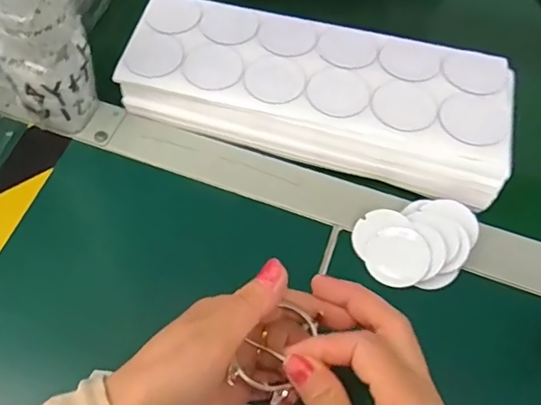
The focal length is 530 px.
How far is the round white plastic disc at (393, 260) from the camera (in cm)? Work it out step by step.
Opposite edges: (364, 256), (431, 256)
Real size ≈ 4.5 cm
Size in pixels = 431 - 364 = 67 px
Depth = focal length * real size / size in pixels = 530 * 4.5 / 67 = 35.6 cm
